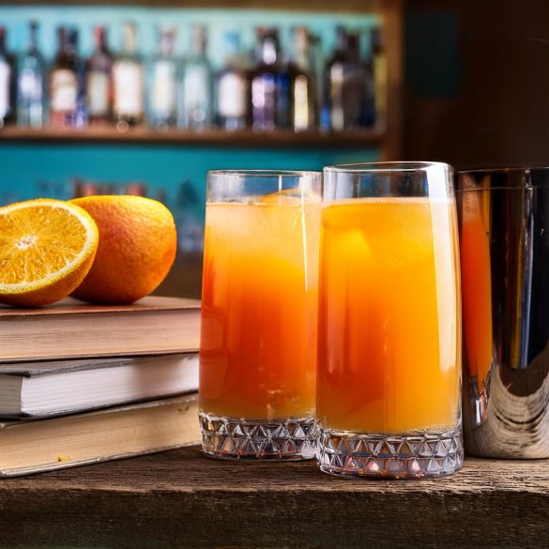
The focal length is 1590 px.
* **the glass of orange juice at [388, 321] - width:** 0.07 metres
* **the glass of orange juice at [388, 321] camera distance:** 0.78 metres
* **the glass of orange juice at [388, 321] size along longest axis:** 0.16 metres
